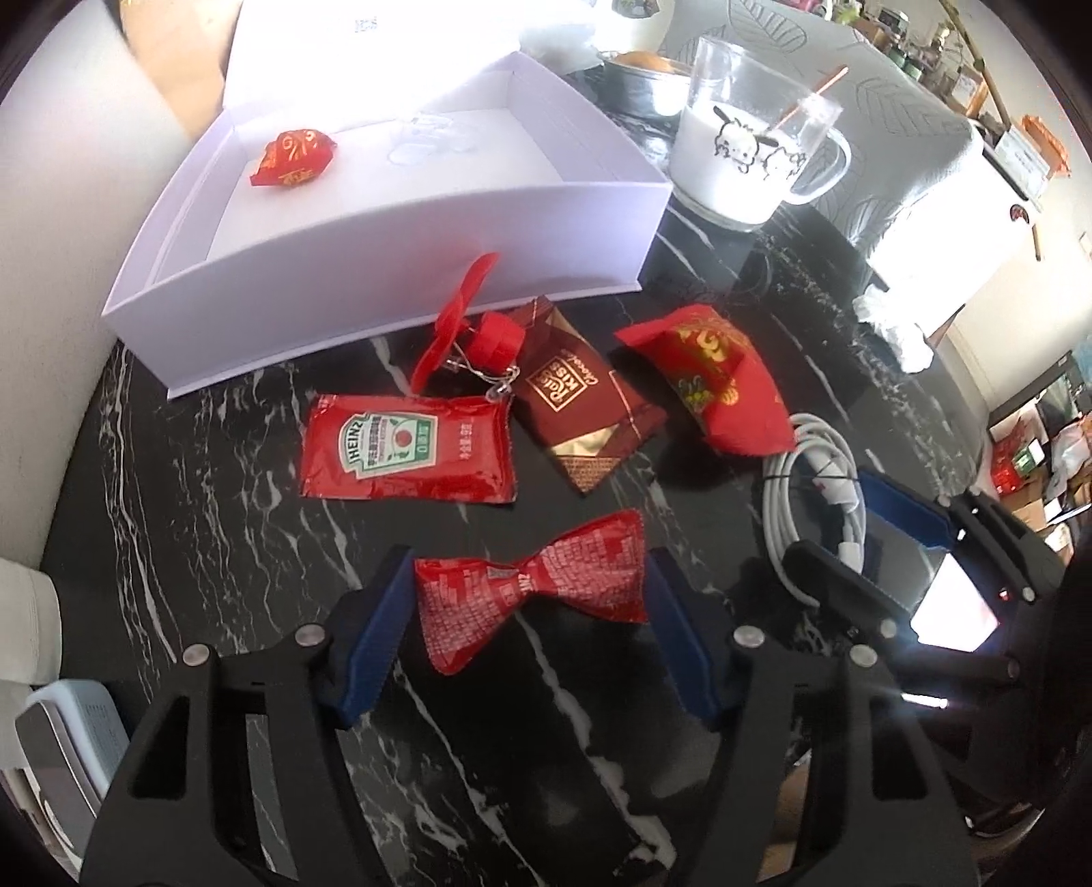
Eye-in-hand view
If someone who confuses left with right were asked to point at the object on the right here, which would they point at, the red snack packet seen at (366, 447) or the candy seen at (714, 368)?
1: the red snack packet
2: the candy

1: the red snack packet

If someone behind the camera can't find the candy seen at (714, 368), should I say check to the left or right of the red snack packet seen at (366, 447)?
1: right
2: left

1: right

